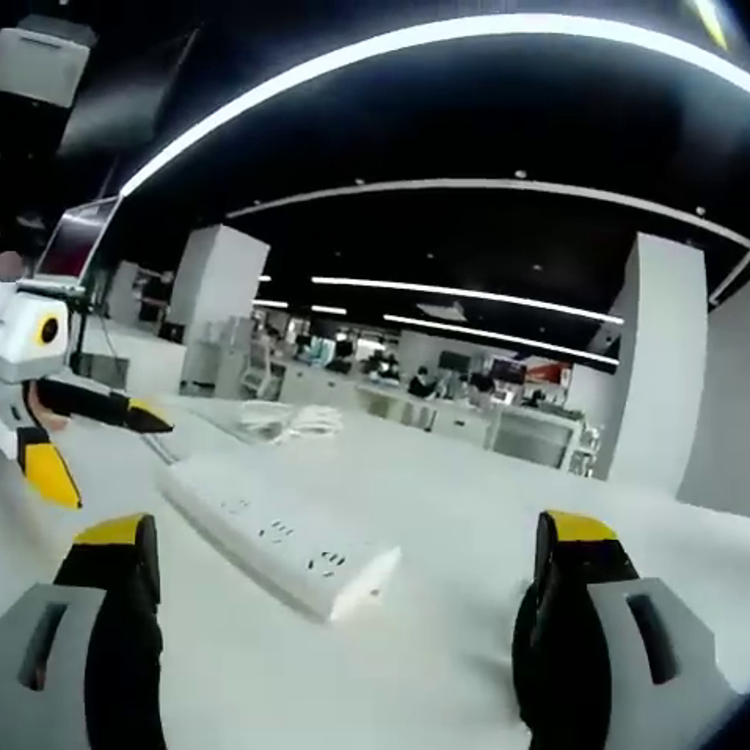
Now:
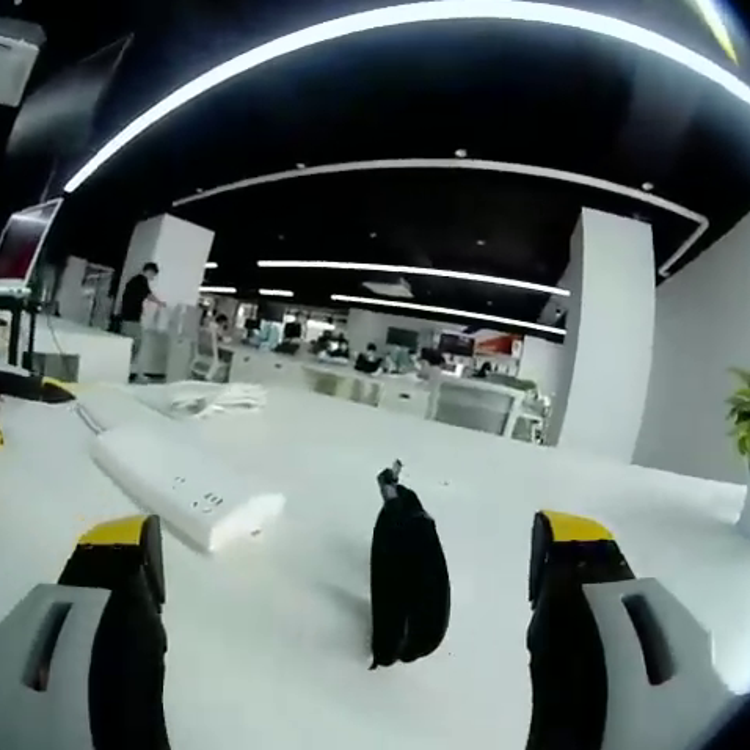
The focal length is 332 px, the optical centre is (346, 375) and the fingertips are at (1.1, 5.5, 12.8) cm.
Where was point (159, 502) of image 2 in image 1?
[248, 550]
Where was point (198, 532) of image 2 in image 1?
[315, 598]
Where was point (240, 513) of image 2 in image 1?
[364, 575]
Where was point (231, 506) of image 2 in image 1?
[356, 567]
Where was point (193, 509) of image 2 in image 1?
[309, 570]
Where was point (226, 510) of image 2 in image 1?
[351, 573]
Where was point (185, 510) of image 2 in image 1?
[296, 569]
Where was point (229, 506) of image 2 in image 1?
[354, 567]
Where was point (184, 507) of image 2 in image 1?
[294, 565]
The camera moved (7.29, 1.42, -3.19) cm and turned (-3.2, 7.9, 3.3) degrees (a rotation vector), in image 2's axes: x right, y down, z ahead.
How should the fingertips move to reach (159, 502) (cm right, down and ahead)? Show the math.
Same point in image 1: (248, 550)
Lens distortion: too large to triangulate
Estimated depth ≈ 22.3 cm
Right of the camera ≈ -15.1 cm
Down from the camera ≈ 10.3 cm
Offset = (right, down, depth) − fingertips = (-15.1, 10.3, 22.3) − (1.1, 5.5, 12.8) = (-16.2, 4.8, 9.5) cm
Between the fingers? no
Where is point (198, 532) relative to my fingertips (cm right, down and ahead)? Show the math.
Same point in image 1: (315, 598)
Lens distortion: too large to triangulate
Estimated depth ≈ 20.3 cm
Right of the camera ≈ -10.7 cm
Down from the camera ≈ 11.3 cm
Offset = (right, down, depth) − fingertips = (-10.7, 11.3, 20.3) − (1.1, 5.5, 12.8) = (-11.8, 5.8, 7.5) cm
Between the fingers? no
